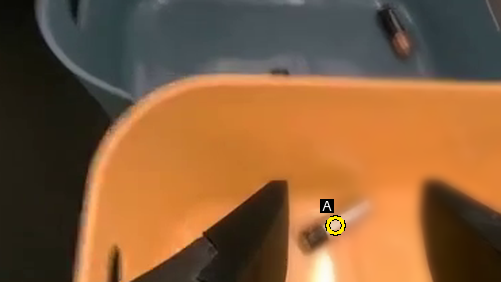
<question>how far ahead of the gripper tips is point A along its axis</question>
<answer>15 cm from the fingertips.</answer>
